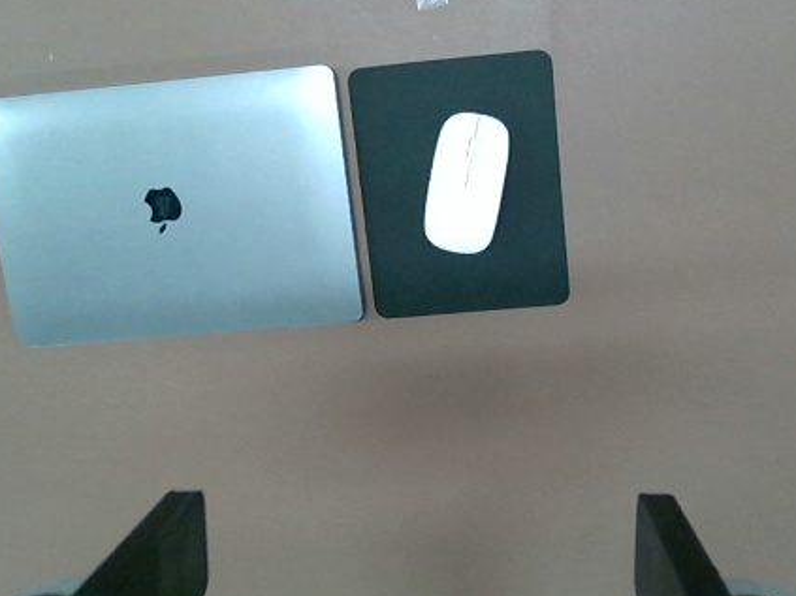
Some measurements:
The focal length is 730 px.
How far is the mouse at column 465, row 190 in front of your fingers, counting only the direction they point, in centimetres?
42.9

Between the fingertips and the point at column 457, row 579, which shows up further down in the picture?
the point at column 457, row 579

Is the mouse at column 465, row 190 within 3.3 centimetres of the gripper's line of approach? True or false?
false

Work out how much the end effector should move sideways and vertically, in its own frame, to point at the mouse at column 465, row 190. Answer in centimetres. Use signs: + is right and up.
[0.7, 6.1]

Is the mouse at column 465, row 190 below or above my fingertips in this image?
above

